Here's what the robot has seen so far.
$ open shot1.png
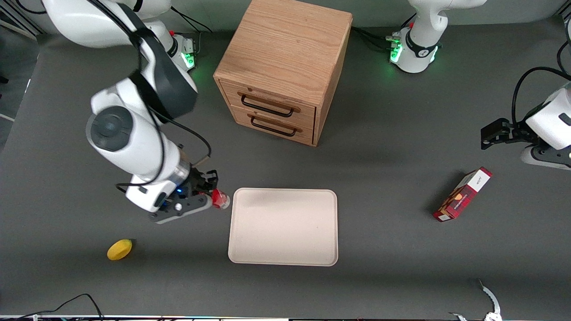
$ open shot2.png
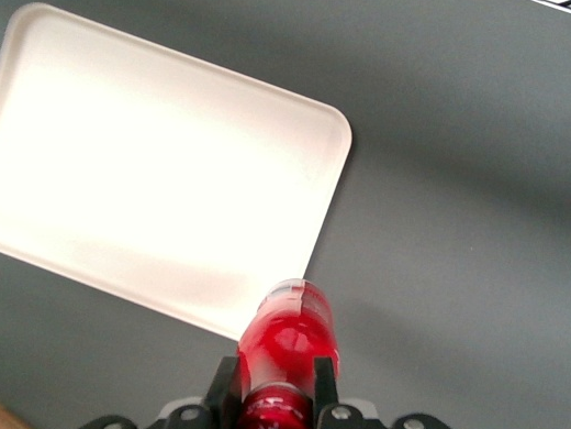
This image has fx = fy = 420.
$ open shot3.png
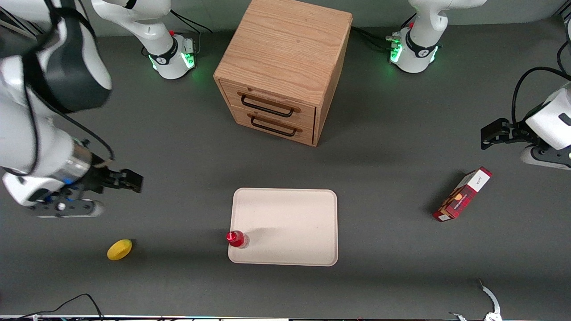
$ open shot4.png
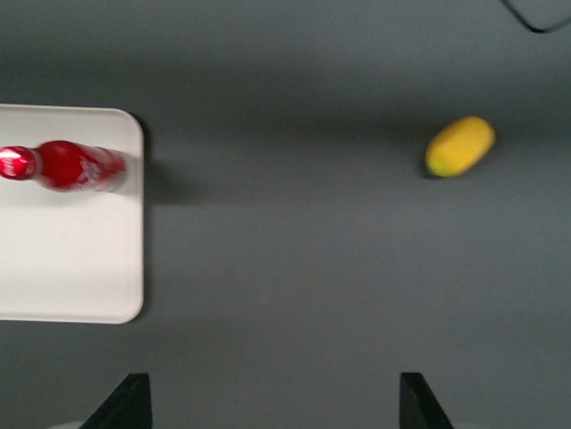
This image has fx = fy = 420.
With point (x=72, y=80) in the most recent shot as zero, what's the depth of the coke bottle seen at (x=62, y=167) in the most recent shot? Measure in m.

About -0.126 m.

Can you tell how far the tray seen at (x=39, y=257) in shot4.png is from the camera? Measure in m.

About 0.542 m.

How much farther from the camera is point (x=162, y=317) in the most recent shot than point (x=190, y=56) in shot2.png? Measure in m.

0.084 m.

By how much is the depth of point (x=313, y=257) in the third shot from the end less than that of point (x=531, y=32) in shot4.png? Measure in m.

0.071 m.

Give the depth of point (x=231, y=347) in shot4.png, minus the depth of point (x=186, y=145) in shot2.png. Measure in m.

0.083 m.

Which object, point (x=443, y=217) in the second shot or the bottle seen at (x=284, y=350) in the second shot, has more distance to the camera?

Point (x=443, y=217) in the second shot.

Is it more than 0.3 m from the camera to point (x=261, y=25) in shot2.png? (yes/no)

Yes.

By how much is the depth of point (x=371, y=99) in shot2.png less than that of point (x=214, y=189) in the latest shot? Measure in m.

0.086 m.

